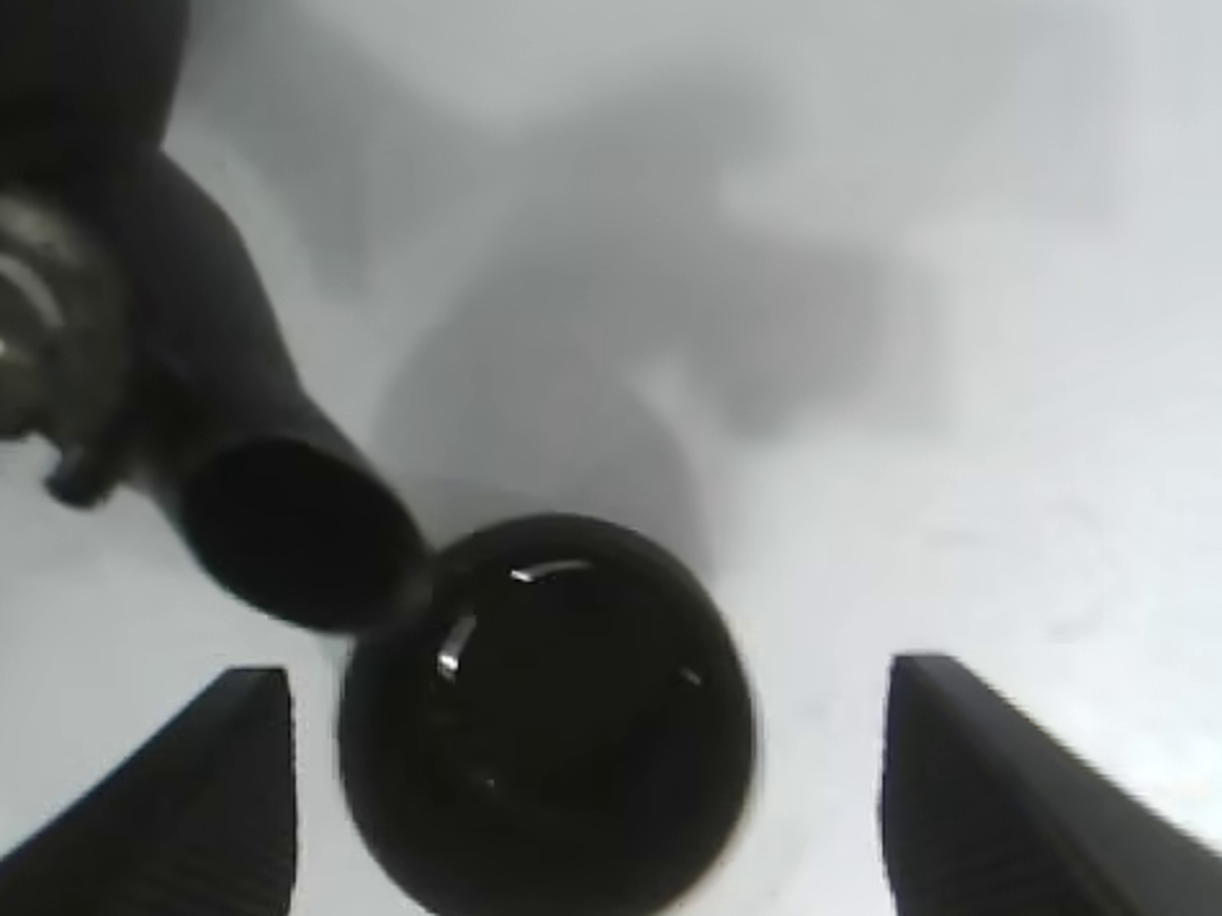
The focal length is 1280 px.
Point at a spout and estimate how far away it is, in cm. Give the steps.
Pixel: (96, 320)
Endpoints: (5, 190), (263, 612)
Apparent span = sqrt((263 - 5)**2 + (612 - 190)**2) = 495 px
Actual span ~ 3.7 cm
Depth = focal length * actual span / apparent span = 1280 * 3.7 / 495 = 9.6 cm
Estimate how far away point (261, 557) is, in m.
0.095
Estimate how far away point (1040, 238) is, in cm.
17.2
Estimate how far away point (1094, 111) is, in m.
0.170
